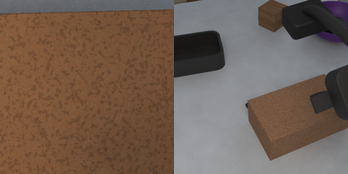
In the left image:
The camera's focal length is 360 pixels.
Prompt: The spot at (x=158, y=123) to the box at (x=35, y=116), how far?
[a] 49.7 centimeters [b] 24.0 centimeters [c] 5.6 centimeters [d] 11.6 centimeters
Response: c

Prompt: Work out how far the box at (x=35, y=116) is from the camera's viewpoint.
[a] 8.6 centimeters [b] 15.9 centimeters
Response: b

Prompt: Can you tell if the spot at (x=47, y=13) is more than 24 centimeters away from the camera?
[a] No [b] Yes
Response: a

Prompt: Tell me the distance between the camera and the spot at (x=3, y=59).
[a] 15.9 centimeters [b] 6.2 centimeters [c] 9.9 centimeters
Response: a

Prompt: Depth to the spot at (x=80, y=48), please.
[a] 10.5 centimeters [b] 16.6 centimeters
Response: b

